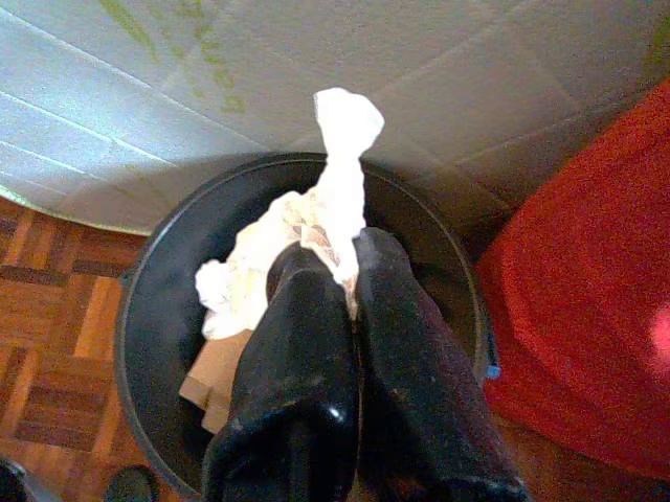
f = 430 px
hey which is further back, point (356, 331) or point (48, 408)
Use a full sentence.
Between point (356, 331) and point (48, 408), the one lying at greater depth is point (48, 408).

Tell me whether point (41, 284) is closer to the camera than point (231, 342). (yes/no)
No.

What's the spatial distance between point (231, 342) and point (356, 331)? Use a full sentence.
Point (356, 331) lies at a distance from point (231, 342) of about 40.6cm.

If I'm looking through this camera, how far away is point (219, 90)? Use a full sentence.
Seen from the camera, point (219, 90) lies at a depth of 28.8cm.

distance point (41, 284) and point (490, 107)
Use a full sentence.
Point (490, 107) lies at a distance from point (41, 284) of about 72.9cm.

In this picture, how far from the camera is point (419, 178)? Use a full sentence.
In this image, the depth of point (419, 178) is roughly 39.3cm.

